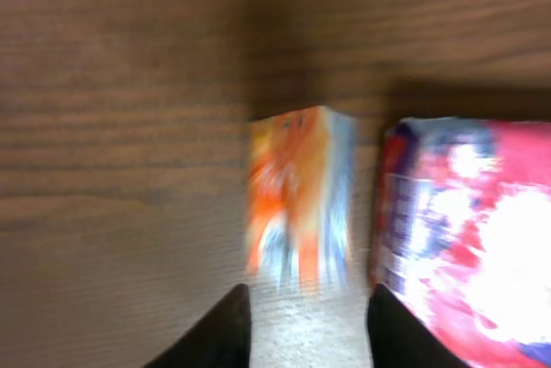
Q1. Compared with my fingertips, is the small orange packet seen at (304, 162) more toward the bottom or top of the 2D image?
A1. top

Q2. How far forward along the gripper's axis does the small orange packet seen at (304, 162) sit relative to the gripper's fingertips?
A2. 9.0cm

